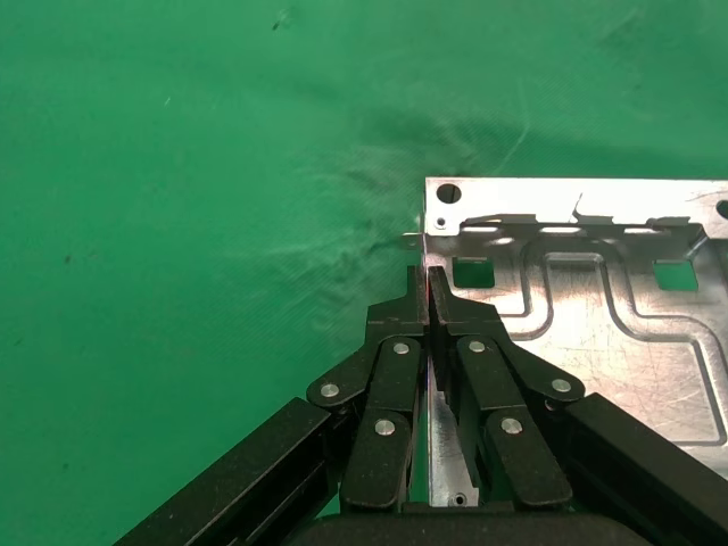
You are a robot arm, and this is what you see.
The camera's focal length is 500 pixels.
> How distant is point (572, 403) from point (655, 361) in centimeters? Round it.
8 cm
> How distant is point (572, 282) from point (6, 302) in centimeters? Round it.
21 cm
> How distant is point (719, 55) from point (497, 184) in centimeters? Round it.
17 cm
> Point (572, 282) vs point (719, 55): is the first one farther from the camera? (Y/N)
N
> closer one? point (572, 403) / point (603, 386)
point (572, 403)
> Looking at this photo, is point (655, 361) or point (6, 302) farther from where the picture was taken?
point (6, 302)
